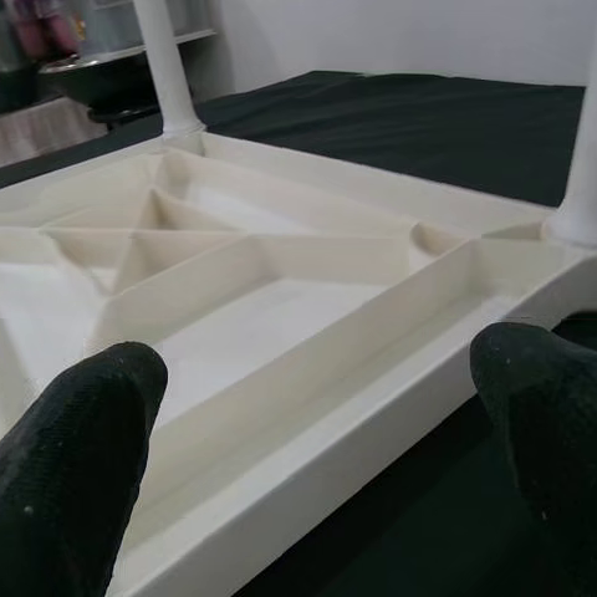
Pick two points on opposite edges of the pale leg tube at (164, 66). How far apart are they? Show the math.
True size ≈ 3.3 cm
Edges: (151, 70), (182, 63)
Size in the image = √((182 - 151)² + (70 - 63)²) = 32 px
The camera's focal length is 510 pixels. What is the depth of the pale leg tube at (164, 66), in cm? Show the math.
Depth = focal length · true size / size in the image = 510 · 3.3 / 32 = 52.6 cm
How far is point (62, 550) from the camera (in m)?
0.061
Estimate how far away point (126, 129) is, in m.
0.746
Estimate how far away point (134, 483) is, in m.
0.083
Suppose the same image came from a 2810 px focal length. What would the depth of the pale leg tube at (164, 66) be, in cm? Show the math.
Depth = focal length · true size / size in the image = 2810 · 3.3 / 32 = 289.8 cm
